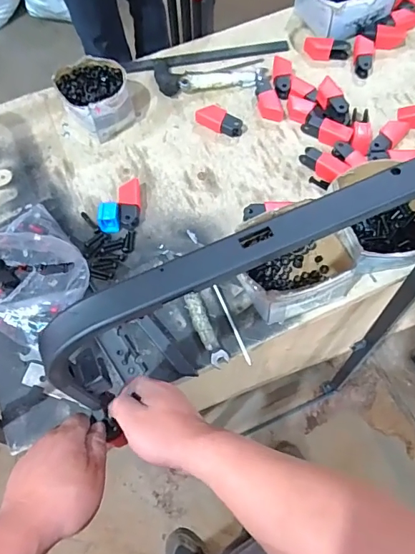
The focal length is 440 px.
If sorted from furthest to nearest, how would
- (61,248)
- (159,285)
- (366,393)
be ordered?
(366,393), (61,248), (159,285)

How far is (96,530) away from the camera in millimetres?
1222

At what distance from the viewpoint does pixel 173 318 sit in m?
0.671

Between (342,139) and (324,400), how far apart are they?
872 millimetres

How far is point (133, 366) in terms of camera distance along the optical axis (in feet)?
2.101

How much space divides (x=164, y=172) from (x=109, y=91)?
17.7cm

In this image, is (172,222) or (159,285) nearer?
(159,285)

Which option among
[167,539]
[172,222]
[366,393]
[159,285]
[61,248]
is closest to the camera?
[159,285]

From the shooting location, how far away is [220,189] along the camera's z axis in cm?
76.9

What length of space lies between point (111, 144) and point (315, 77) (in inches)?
16.88

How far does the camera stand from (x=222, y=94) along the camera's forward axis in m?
0.856

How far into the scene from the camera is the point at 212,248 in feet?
1.150

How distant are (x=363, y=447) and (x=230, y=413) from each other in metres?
0.409

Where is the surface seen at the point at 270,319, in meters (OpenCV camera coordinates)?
(0.092, 0.062, 0.641)

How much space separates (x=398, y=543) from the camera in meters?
0.289

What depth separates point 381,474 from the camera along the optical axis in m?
1.286

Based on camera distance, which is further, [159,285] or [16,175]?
[16,175]

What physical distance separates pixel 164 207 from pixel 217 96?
0.272m

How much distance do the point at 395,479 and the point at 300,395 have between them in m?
0.354

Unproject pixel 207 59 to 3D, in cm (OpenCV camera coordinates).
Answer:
(-0.1, -45.0, 90.8)

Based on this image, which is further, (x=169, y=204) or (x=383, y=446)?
(x=383, y=446)

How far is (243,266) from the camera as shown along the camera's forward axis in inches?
13.72

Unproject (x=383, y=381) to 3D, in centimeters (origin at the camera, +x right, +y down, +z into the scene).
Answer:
(56.9, 33.7, 141.8)
